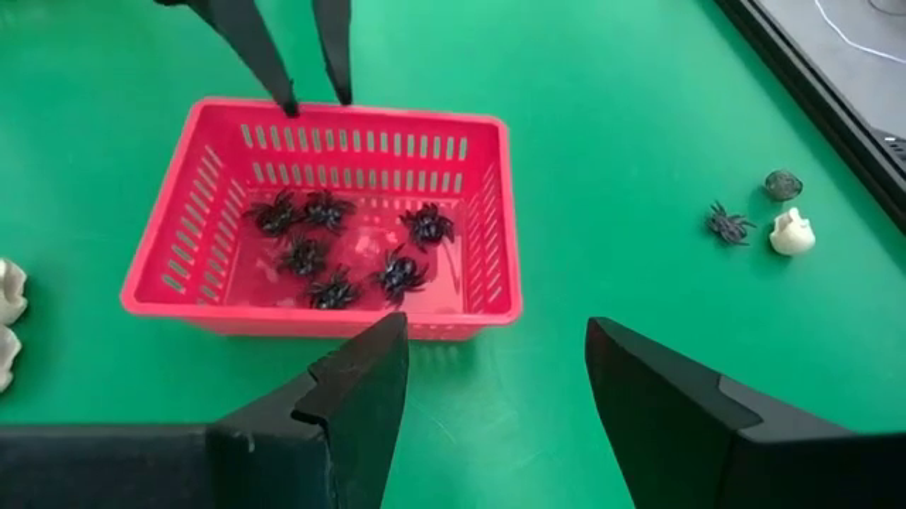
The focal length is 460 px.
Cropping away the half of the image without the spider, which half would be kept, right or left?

right

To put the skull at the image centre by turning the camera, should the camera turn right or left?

right

